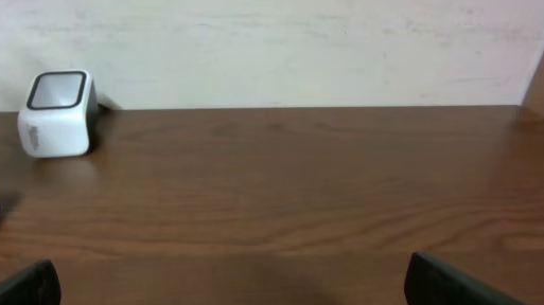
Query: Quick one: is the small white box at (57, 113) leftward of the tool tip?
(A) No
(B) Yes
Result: B
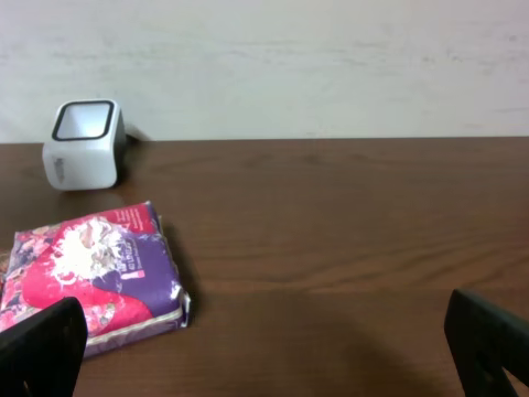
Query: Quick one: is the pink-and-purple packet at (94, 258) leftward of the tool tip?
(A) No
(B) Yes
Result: B
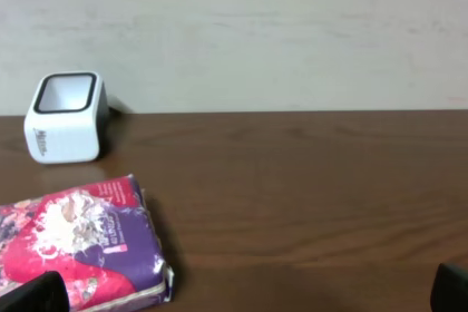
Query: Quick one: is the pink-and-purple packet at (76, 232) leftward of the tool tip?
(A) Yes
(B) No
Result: A
